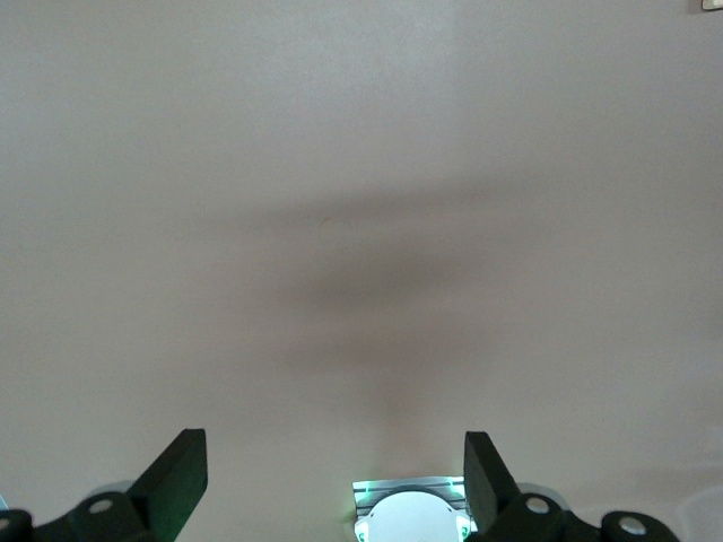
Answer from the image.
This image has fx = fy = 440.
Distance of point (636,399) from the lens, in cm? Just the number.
61.6
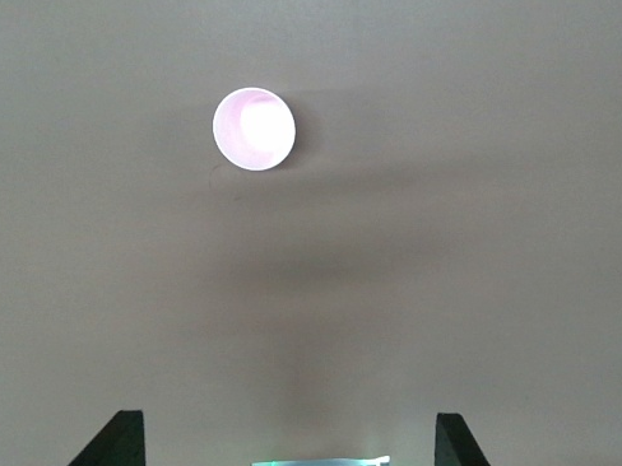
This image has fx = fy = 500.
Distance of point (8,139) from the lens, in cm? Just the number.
55.1
